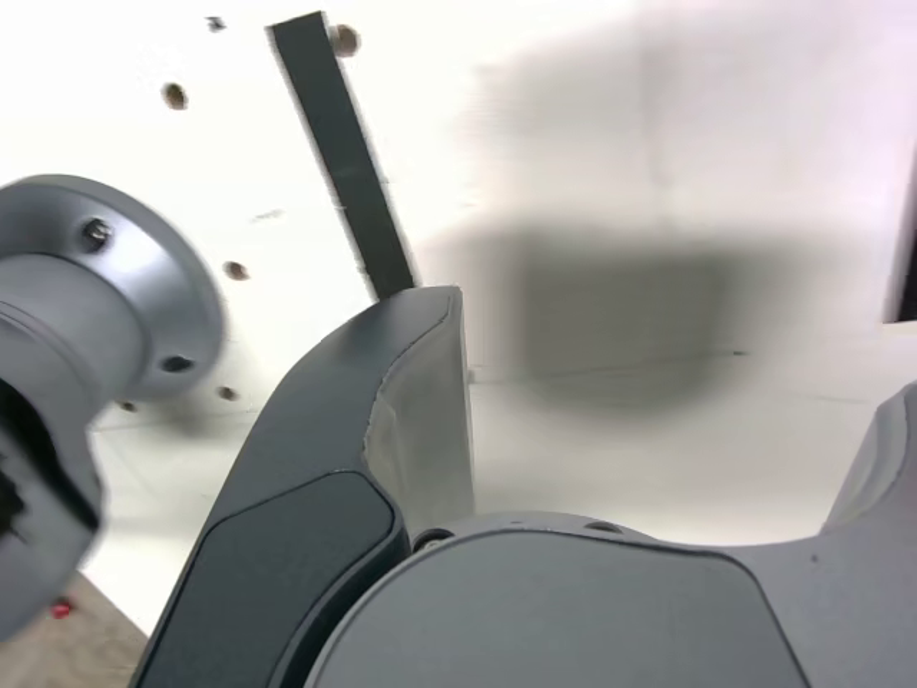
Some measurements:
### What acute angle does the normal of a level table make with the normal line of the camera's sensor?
approximately 36 deg

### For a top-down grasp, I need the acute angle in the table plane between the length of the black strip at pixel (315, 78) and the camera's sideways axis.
approximately 75 deg

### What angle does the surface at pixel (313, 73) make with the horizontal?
approximately 0 deg

